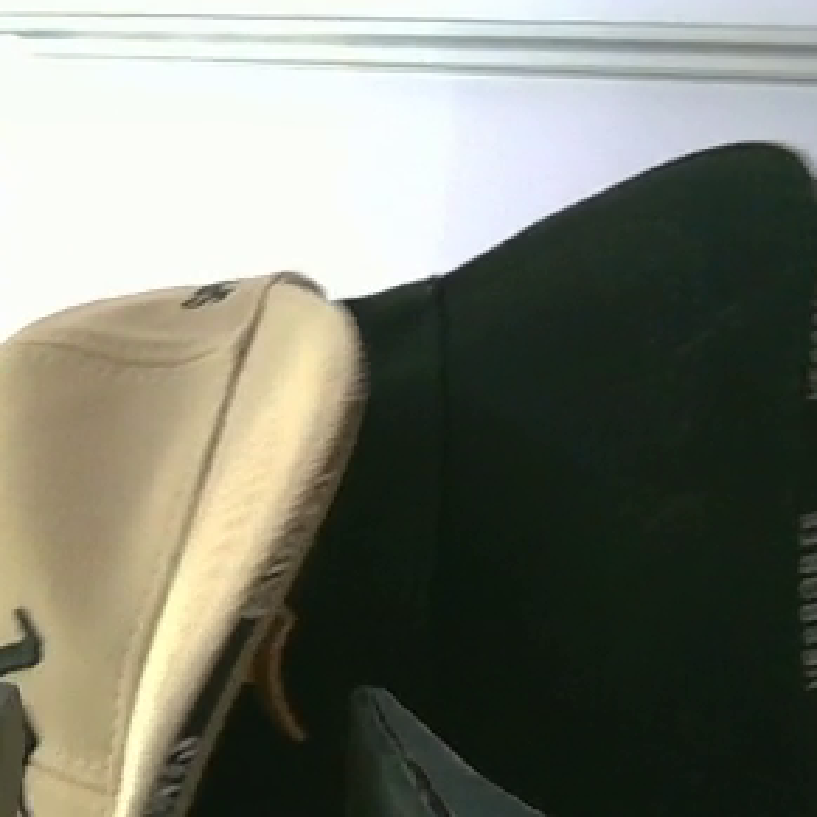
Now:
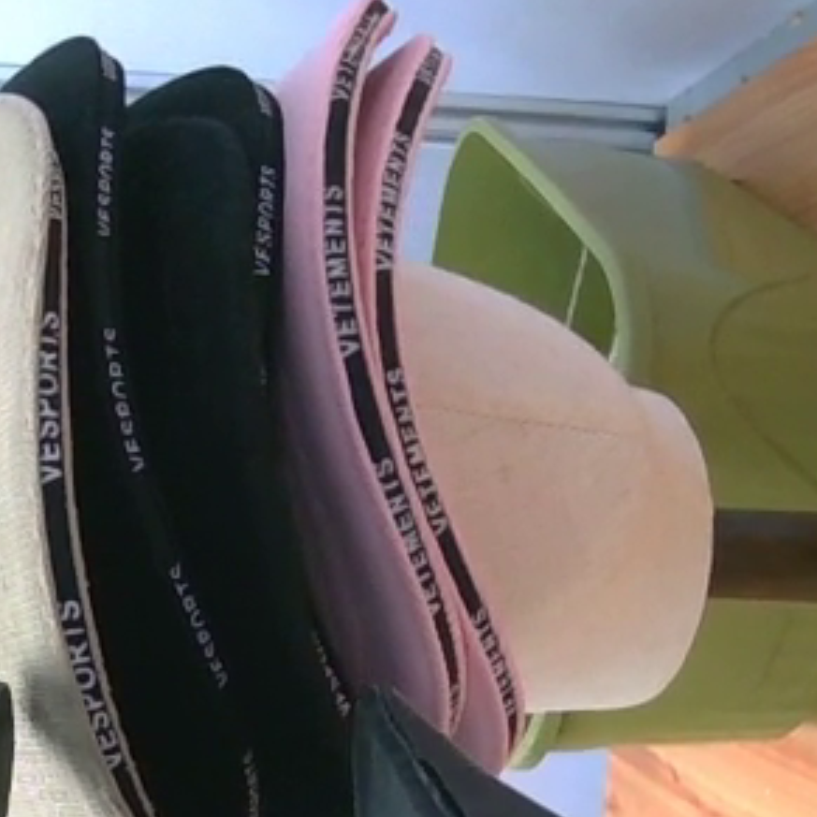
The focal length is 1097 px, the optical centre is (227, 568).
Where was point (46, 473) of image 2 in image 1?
moved
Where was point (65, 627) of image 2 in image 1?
moved
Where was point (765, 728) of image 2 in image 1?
out of view
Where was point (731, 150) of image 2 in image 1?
out of view
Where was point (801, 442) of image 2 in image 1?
out of view
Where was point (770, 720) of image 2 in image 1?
out of view
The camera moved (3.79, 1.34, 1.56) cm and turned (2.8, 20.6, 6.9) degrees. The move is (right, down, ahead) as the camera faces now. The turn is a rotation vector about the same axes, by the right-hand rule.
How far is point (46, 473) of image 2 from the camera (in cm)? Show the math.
In image 1: it moved, so can't triangulate
Estimated depth ≈ 13.8 cm
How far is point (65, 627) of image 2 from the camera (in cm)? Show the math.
In image 1: it moved, so can't triangulate
Estimated depth ≈ 13.7 cm
